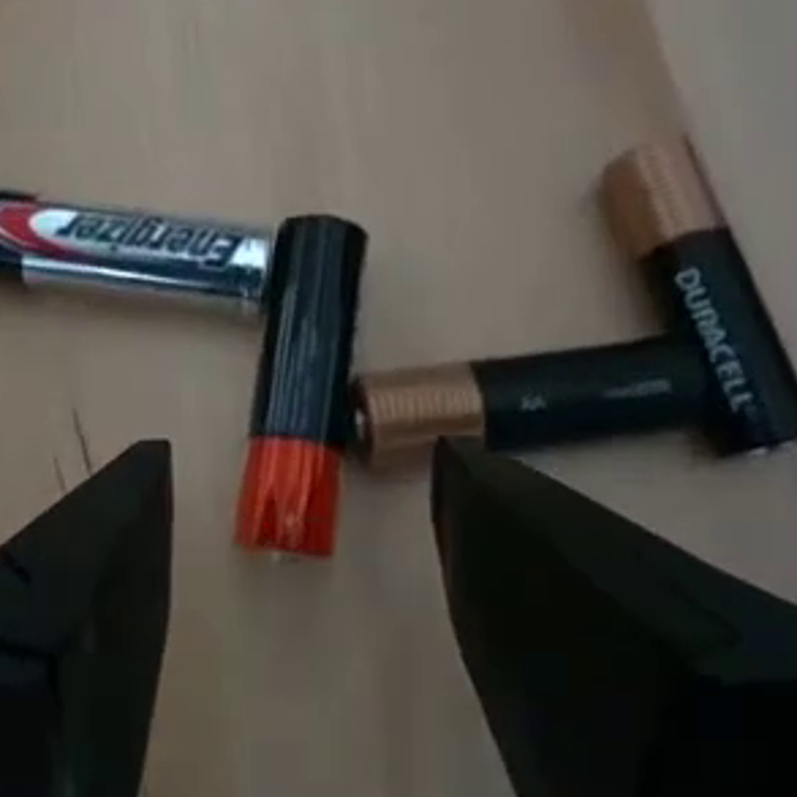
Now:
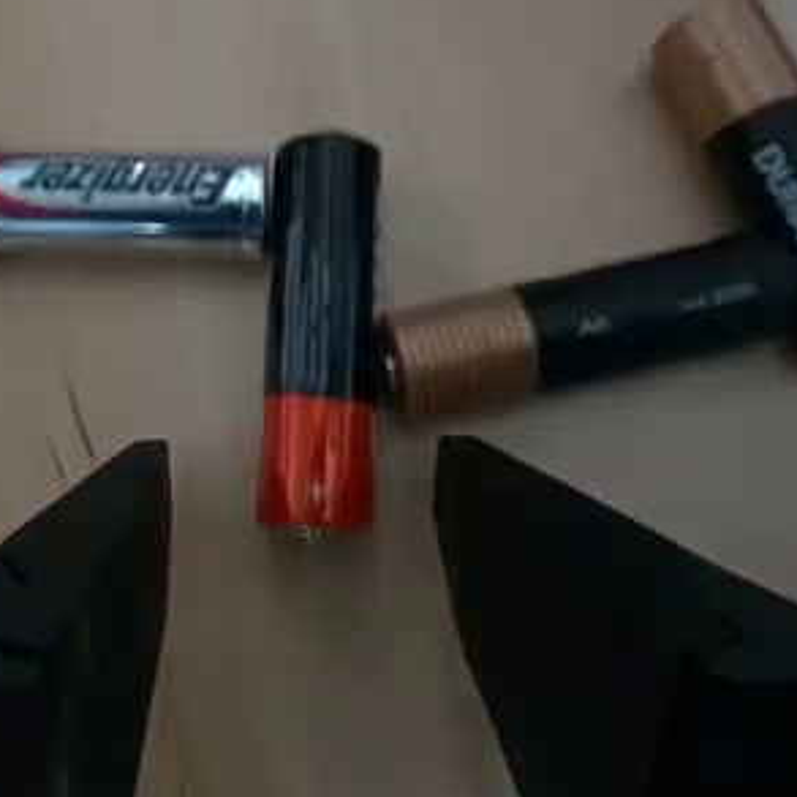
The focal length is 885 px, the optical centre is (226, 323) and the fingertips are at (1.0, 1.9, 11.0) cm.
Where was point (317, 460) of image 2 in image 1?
[292, 494]
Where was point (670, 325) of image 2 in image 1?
[597, 408]
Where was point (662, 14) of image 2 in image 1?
[611, 145]
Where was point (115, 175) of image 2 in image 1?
[140, 232]
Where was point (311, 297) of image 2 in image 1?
[298, 354]
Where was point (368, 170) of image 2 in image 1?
[357, 250]
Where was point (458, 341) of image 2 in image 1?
[419, 403]
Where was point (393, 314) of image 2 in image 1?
[365, 375]
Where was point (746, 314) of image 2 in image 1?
[661, 406]
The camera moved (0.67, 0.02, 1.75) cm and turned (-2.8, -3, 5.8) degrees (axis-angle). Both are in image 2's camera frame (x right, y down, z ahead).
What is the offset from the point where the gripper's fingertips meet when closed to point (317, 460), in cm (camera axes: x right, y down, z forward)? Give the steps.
Match in image 1: (292, 494)
Lens distortion: small
Corrected for the turn = (292, 494) rotated by (2.8, 3, -5.8) degrees = (353, 441)
Shift in x = 353 - 317 = 36 px
Pixels from centre = 353 - 226 = 127 px
Depth = (focal length * move right - pixels from centre * move ahead) / shift = (885 * 0.67 - 127 * 1.75) / 36 = (592.95 - 222.25) / 36 = 370.7 / 36 = 10.3 cm
Right of the camera = (x - centre x) * depth / focal length = (317 - 226) * 10.3 / 885 = 1.1 cm
Down from the camera = (y - centre y) * depth / focal length = (460 - 323) * 10.3 / 885 = 1.6 cm
From the fingertips = (right, down, depth) - fingertips = (1.1, 1.6, 10.3) - (1.0, 1.9, 11.0) = (0.1, -0.3, -0.7) cm
Would the fingertips close on that exact spot? yes
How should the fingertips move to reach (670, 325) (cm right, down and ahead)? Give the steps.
Match in image 1: (597, 408)
Lens distortion: small
Corrected for the turn = (597, 408) rotated by (2.8, 3, -5.8) degrees = (656, 325)
Shift in x = 656 - 670 = -14 px
Pixels from centre = 656 - 226 = 430 px
Depth = (focal length * move right - pixels from centre * move ahead) / shift = (885 * 0.67 - 430 * 1.75) / (-14) = (592.95 - 752.5) / (-14) = -159.55 / (-14) = 11.4 cm
Right of the camera = (x - centre x) * depth / focal length = (670 - 226) * 11.4 / 885 = 5.7 cm
Down from the camera = (y - centre y) * depth / focal length = (325 - 323) * 11.4 / 885 = 0.0 cm
From the fingertips = (right, down, depth) - fingertips = (5.7, 0.0, 11.4) - (1.0, 1.9, 11.0) = (4.7, -1.9, 0.4) cm
Would the fingertips close on that exact spot? maybe
